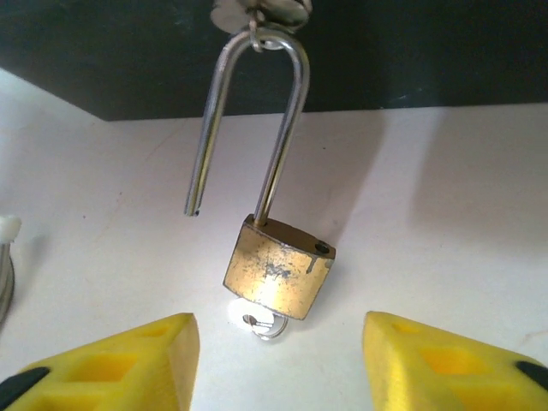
how far is the padlock @ (280,265) away from the gripper tips
[mm] Digits only.

18

